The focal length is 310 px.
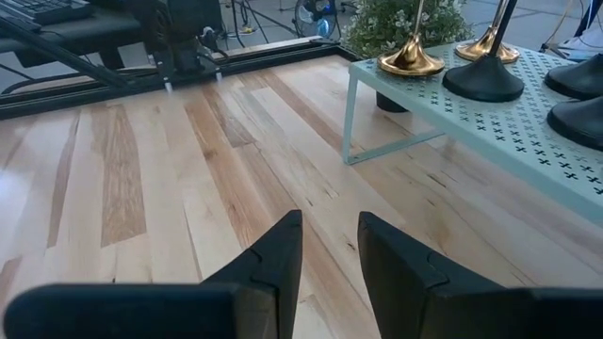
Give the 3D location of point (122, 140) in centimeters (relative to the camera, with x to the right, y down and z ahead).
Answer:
(-28.4, -4.8, 48.3)

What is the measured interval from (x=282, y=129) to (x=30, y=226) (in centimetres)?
34.0

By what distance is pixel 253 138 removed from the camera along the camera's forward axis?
47.6 cm

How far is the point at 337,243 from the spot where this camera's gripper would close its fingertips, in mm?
212

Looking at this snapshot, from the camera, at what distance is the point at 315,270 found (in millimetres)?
288

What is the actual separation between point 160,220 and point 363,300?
23.5 centimetres

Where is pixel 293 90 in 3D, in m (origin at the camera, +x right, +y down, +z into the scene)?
(-0.016, -0.159, 0.610)

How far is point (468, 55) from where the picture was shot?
34.1 cm

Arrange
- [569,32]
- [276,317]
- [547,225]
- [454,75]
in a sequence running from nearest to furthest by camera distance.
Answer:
[276,317], [454,75], [547,225], [569,32]

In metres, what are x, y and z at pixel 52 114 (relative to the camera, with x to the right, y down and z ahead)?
(-0.461, -0.105, 0.564)

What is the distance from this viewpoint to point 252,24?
376.5cm

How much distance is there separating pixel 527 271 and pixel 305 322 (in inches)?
8.18

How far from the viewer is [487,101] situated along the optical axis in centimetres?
26.2

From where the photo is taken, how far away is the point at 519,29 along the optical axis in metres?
3.268

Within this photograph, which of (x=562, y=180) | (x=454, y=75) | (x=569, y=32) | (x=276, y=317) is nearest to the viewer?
(x=276, y=317)

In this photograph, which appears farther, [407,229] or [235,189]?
[235,189]

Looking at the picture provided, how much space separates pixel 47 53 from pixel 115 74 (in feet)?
0.340

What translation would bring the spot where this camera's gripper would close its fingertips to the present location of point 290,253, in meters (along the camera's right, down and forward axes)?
(-0.013, 0.002, -0.035)

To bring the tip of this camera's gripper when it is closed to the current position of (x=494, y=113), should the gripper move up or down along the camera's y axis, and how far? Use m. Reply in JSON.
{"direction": "up", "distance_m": 0.065}

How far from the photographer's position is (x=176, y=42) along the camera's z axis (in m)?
0.619

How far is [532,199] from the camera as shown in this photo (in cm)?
35.2

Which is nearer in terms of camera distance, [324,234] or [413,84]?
[413,84]

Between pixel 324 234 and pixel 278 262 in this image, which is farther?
pixel 324 234

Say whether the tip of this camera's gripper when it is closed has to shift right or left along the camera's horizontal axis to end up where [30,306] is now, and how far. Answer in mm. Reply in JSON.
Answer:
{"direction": "left", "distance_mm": 43}

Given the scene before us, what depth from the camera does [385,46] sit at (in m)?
0.418

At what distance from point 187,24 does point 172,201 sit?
39.7 cm

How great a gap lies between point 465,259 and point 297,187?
0.196 m
